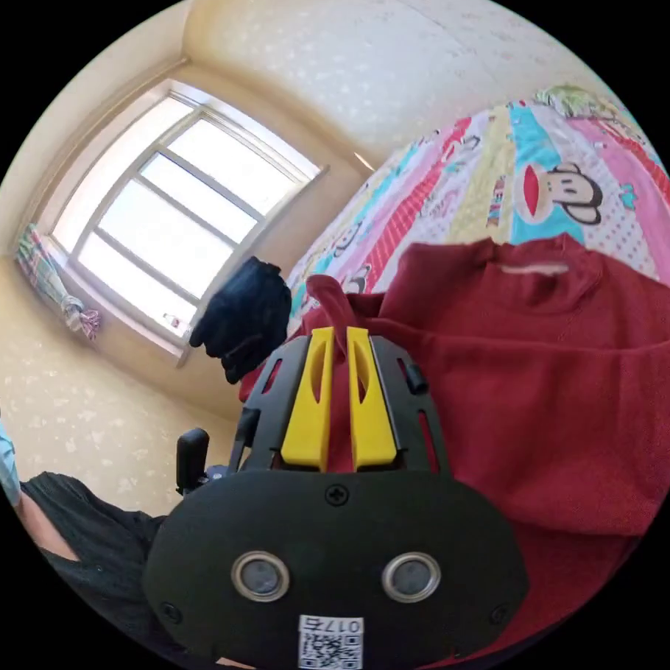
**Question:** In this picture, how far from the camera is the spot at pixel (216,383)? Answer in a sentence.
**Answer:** From the lens, the spot at pixel (216,383) is about 5.1 ft away.

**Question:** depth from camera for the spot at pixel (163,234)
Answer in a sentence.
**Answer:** The depth at the spot at pixel (163,234) is 4.0 ft.

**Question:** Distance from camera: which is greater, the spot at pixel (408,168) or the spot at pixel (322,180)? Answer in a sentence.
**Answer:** Of the two, the spot at pixel (408,168) and the spot at pixel (322,180), the farther is the spot at pixel (322,180).

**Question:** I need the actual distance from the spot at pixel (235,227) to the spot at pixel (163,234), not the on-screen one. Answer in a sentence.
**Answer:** The straight-line distance between the spot at pixel (235,227) and the spot at pixel (163,234) is 2.1 ft.

